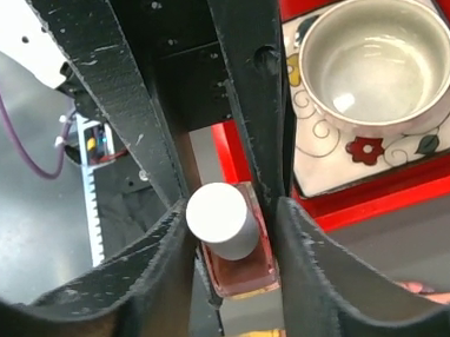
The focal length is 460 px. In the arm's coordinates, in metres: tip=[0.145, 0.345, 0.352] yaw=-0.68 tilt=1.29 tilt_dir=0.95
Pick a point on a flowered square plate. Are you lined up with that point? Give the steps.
Flowered square plate: at (336, 159)
Spot straight below the gripper: (236, 207)
Offset right in the image: about 0.033 m
Offset up in the image: about 0.133 m
Image right, in the arm's axes = (cos(yaw), sin(yaw)) = (cos(-0.68), sin(-0.68)) = (0.778, -0.629)
Image up, in the arm's axes = (-sin(yaw), cos(yaw)) = (0.629, 0.778)
Move = offset right * image right + offset up * image up = 0.033 * (0.778, -0.629) + 0.133 * (0.629, 0.778) = (0.109, 0.083) m
Goal = tip + move = (0.145, 0.345) + (0.109, 0.083) = (0.254, 0.428) m
Length of the move = sqrt(0.109^2 + 0.083^2) = 0.137 m
Lined up (within 0.02 m)? 0.137 >= 0.02, so no
